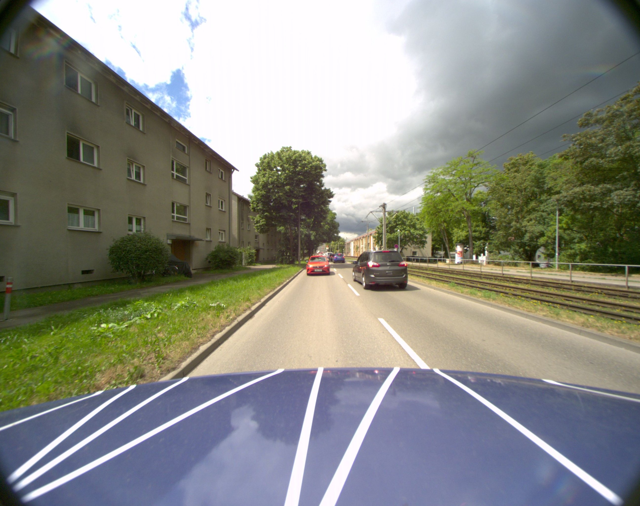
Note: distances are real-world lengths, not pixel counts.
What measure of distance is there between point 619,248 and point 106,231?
35.5m

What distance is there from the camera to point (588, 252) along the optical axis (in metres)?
18.7

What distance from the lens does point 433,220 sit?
33.0m

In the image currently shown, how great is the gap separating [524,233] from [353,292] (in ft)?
91.1

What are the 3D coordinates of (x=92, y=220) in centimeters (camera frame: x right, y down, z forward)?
(-992, -153, 973)

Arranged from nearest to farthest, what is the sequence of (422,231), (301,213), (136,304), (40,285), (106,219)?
(136,304)
(40,285)
(106,219)
(301,213)
(422,231)

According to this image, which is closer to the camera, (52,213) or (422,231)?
(52,213)

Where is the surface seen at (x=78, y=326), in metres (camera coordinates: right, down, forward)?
(-4.78, 1.39, 4.42)

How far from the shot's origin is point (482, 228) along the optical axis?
39.2 m

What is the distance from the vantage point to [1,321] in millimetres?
5188

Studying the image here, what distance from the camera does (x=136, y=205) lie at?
11.6 metres

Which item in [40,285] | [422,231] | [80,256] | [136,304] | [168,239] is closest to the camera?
[136,304]

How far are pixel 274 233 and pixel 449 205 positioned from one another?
1227 inches

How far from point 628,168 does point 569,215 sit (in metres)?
4.69

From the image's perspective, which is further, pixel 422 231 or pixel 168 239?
pixel 422 231

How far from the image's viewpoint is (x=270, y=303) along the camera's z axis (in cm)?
778

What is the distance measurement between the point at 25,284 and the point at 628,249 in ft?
111

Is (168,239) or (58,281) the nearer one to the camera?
(58,281)

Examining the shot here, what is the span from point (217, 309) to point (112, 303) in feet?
12.4

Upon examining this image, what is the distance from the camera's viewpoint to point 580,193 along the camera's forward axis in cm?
1480

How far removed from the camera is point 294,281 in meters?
14.2

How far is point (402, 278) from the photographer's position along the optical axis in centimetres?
804

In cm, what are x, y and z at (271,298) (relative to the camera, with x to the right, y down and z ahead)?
(-181, 157, 813)
